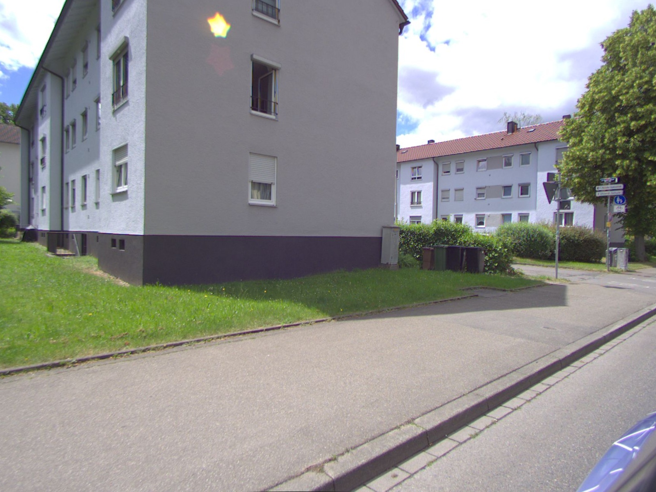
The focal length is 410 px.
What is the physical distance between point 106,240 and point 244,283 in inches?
188

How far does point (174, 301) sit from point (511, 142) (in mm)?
36559

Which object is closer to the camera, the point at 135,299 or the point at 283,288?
the point at 135,299

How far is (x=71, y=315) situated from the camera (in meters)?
5.75

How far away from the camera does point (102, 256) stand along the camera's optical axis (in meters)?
11.9

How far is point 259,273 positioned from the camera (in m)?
11.5

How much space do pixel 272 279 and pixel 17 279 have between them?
594 centimetres

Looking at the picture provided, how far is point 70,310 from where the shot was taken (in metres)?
6.04

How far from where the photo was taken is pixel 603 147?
26.4 meters

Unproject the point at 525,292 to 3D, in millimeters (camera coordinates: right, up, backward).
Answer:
(5016, -1145, -10804)

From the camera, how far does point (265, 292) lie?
8.78m

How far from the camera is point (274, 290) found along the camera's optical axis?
30.6ft

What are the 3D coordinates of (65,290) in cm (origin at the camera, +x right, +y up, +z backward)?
(-512, -84, -763)

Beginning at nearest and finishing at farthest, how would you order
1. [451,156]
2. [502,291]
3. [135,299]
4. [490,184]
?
[135,299] < [502,291] < [490,184] < [451,156]

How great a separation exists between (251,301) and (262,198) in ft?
16.7

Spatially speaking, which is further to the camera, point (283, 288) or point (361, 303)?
point (283, 288)

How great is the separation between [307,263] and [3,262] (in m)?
8.90

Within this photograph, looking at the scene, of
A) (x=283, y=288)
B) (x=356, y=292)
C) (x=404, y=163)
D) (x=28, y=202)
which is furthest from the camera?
(x=404, y=163)

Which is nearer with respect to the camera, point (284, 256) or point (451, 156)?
point (284, 256)

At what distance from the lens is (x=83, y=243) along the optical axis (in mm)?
16914

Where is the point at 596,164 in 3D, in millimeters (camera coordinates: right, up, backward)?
(17294, 5071, -27531)

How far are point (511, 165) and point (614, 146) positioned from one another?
10879 millimetres

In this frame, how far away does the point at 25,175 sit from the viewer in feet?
98.3
